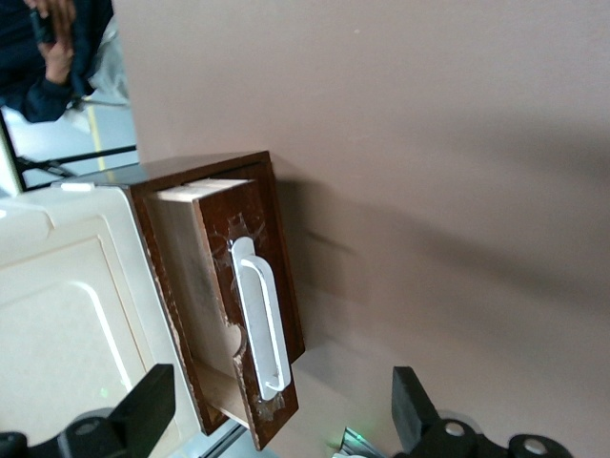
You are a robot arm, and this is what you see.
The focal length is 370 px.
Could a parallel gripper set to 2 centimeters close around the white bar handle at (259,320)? nope
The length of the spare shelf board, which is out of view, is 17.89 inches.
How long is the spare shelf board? 17.89 inches
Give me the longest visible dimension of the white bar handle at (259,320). 18.7 centimeters
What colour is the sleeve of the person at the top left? Dark navy blue
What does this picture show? A small dark brown wooden drawer with a white handle sits partly open next to a white plastic object, with black gripper fingers at the bottom and a person's hands at the top left.
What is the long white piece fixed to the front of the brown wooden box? It is a handle for pulling the drawer open.
